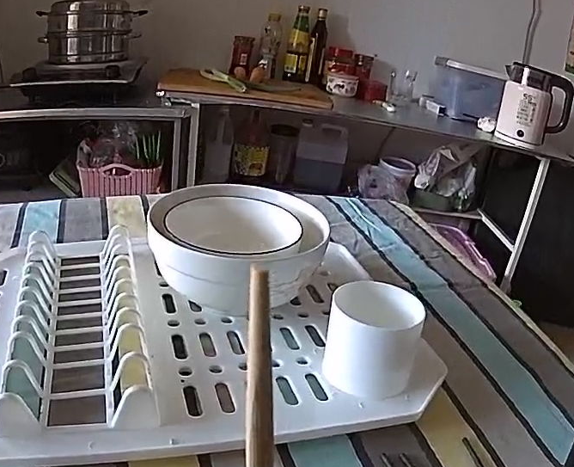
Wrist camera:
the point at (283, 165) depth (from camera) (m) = 1.71
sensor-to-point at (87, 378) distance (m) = 0.35
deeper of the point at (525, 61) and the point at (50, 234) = point at (525, 61)
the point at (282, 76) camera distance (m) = 1.67
